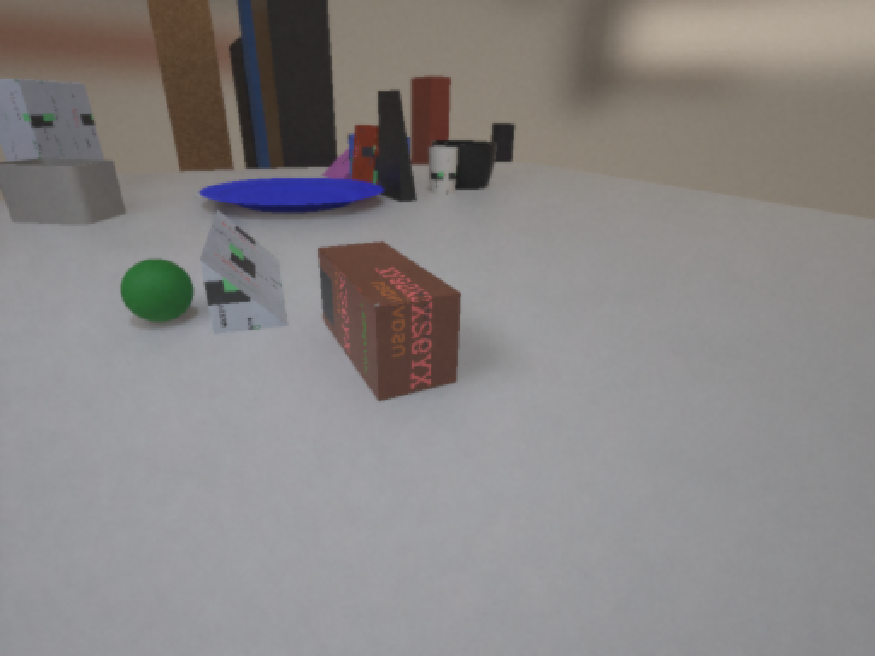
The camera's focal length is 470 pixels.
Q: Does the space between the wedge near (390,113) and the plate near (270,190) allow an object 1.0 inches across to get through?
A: No
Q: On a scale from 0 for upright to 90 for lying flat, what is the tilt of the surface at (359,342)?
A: 0°
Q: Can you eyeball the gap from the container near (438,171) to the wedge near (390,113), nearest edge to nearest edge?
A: 2.5 inches
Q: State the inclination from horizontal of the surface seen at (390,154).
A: 90°
